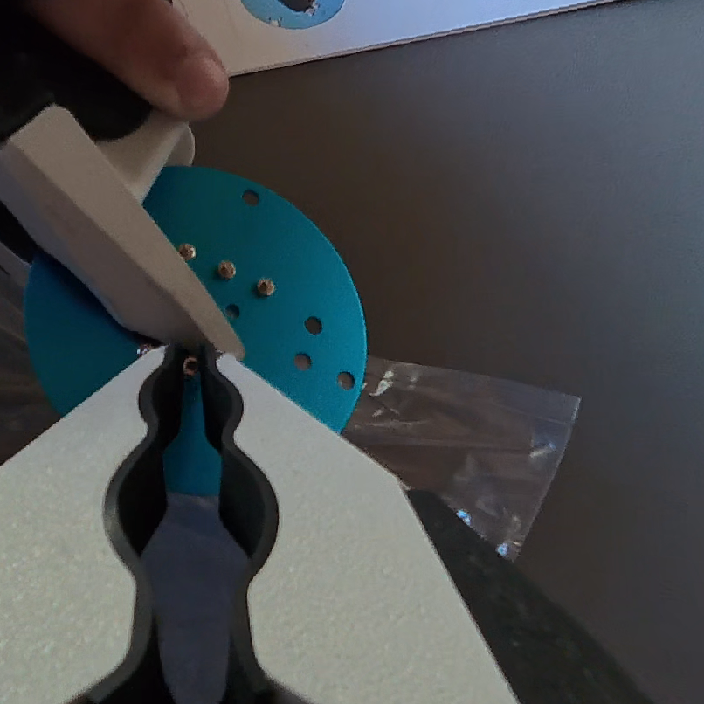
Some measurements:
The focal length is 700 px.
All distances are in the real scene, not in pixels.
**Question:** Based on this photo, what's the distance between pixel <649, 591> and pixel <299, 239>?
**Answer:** 13.6 cm.

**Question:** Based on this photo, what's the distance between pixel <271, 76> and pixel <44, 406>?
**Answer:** 14.4 cm.

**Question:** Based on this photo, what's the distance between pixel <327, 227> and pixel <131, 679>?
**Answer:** 18.9 cm.

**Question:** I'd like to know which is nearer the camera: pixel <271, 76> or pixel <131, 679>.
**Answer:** Pixel <131, 679>.

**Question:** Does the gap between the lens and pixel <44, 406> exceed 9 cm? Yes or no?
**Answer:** Yes.

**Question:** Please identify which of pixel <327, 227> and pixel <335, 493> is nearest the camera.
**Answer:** Pixel <335, 493>.

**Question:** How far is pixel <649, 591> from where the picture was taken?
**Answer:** 20.9 cm.

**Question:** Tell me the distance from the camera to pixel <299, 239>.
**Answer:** 17.6 cm.

